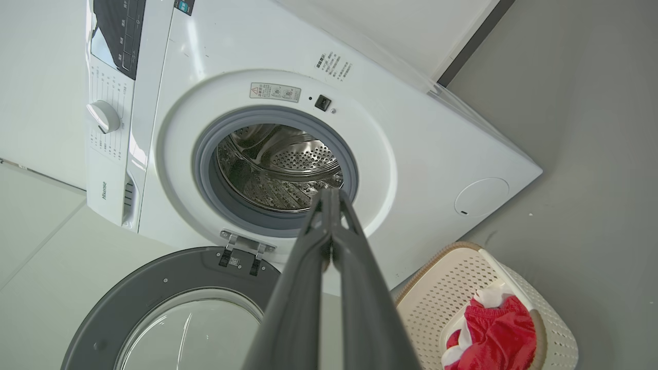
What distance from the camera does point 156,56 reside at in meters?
0.373

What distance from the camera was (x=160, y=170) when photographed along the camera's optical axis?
0.502m

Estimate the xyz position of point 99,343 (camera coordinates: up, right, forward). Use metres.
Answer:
(-0.296, -0.411, 0.440)

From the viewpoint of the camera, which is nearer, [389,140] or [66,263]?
[389,140]

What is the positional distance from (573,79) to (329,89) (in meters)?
0.556

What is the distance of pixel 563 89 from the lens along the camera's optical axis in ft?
1.786

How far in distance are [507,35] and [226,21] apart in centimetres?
84.5

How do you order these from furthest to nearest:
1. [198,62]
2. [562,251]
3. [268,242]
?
[268,242]
[562,251]
[198,62]

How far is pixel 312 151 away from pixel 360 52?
0.565 m

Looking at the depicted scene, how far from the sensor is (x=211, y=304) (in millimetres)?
528

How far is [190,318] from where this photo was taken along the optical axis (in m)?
0.502

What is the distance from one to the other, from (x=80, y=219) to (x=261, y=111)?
1176 mm

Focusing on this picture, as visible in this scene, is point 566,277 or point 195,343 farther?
point 195,343

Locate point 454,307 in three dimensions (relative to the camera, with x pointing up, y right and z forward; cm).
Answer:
(-28.1, 28.6, 55.5)

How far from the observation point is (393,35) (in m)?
0.852

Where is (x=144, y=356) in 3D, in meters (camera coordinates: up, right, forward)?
(-0.324, -0.334, 0.452)

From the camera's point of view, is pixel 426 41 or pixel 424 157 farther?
pixel 426 41

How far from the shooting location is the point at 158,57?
14.73 inches

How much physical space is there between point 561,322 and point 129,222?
33.24 inches

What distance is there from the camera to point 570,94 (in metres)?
0.527

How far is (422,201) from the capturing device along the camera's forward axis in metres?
0.536

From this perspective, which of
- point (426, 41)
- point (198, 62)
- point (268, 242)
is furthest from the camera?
point (426, 41)

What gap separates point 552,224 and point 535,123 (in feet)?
0.818
